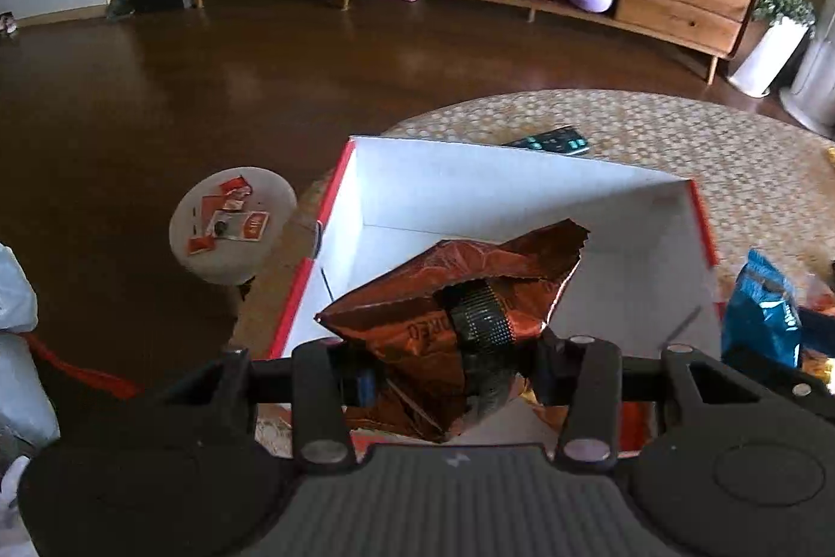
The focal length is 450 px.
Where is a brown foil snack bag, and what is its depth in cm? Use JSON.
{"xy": [446, 322], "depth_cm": 10.8}
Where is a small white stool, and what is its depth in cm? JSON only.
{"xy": [233, 263], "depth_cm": 72.0}
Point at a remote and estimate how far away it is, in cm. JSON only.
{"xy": [565, 141], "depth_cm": 48.2}
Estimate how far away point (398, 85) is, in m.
1.430
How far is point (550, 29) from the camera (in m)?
1.709
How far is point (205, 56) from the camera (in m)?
1.538
